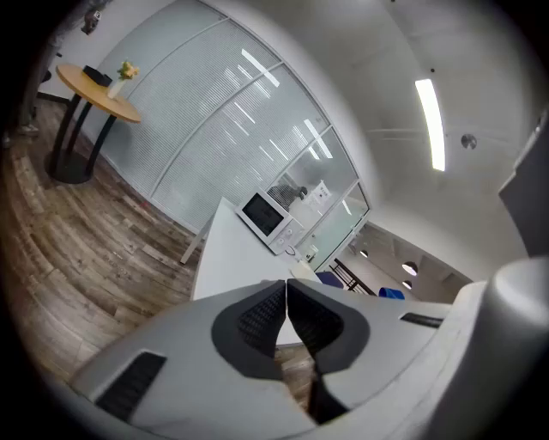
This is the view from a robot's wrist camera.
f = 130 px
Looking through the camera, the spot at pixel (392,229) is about 222 cm away.
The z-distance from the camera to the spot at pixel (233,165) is 137 cm.
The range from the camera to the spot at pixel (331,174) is 187 cm.
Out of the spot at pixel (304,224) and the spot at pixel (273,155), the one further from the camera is the spot at pixel (304,224).
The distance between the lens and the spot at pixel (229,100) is 107 cm.
